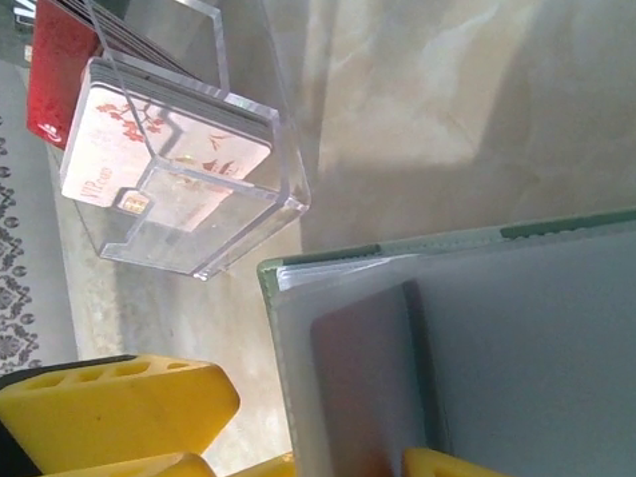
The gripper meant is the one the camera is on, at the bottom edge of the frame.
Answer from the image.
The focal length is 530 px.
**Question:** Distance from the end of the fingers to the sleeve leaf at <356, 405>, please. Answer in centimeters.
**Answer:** approx. 1.7 cm

